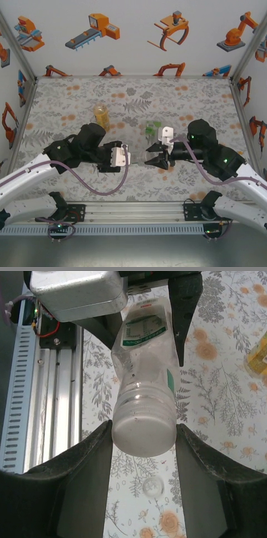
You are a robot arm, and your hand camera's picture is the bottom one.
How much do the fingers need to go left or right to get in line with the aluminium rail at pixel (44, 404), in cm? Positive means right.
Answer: -18.5
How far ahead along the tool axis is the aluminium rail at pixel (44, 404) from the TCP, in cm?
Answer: 18.2
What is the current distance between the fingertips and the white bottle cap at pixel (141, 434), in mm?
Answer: 15
